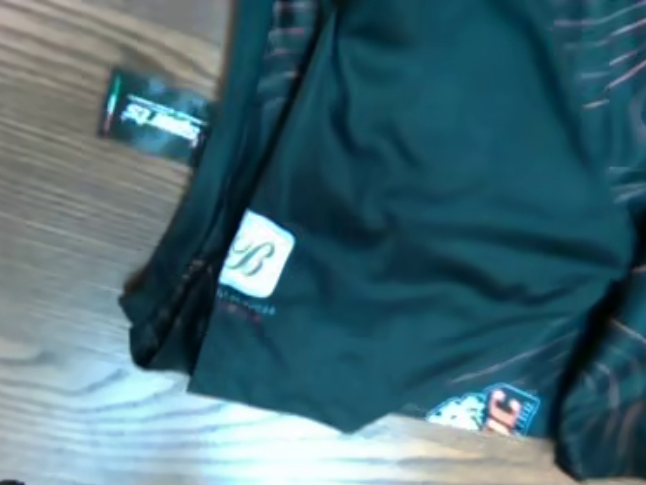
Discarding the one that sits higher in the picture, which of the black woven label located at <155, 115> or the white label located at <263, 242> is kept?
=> the white label
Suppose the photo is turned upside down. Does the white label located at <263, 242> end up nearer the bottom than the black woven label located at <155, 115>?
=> no
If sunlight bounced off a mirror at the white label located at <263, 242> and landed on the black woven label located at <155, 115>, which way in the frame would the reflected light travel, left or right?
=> left
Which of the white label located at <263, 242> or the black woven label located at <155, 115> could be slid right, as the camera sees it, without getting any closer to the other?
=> the white label
